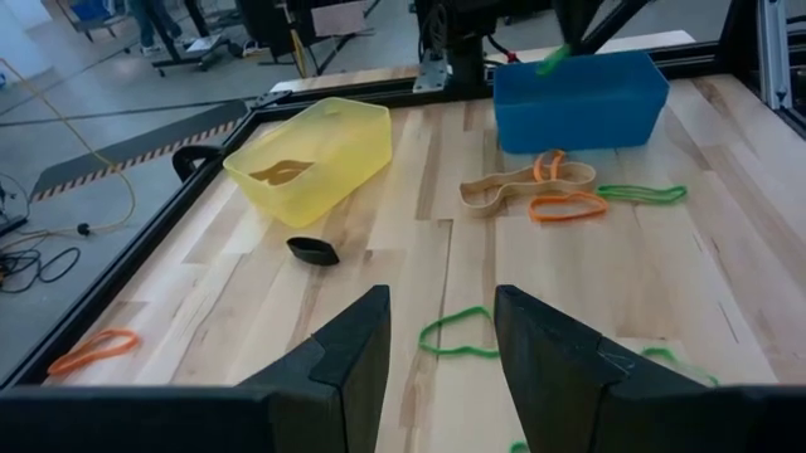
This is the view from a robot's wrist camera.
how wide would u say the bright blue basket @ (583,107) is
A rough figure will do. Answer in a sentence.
To fit around the bright blue basket @ (583,107), the fingers should spread 18 cm.

